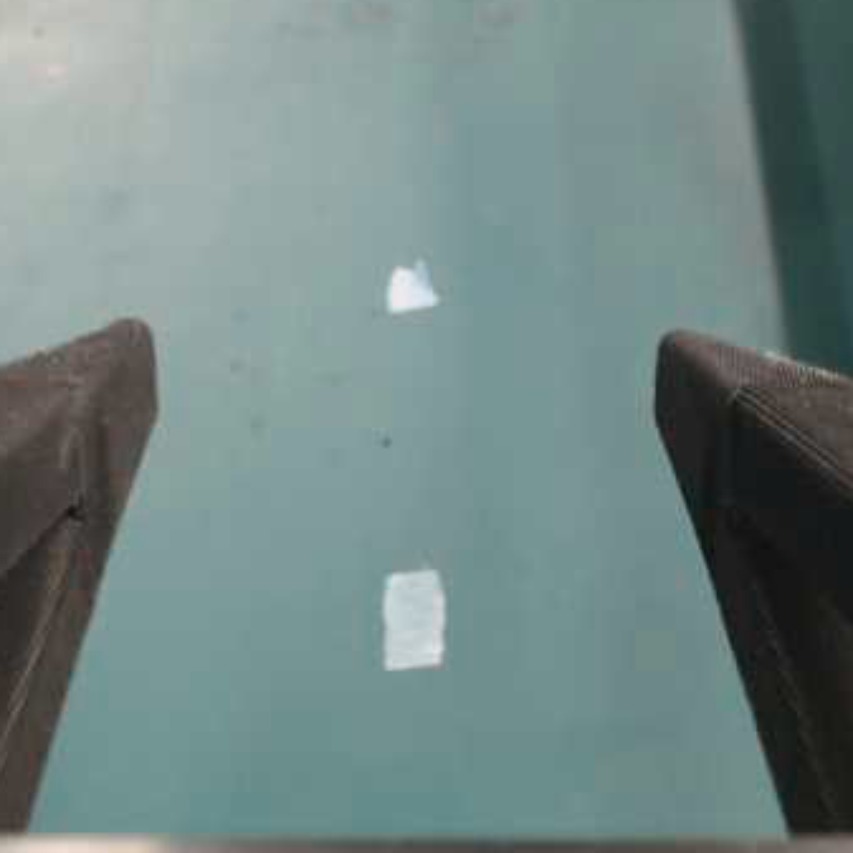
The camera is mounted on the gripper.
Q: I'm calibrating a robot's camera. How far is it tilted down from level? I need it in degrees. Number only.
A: 56
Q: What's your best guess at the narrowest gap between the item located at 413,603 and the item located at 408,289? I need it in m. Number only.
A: 0.058
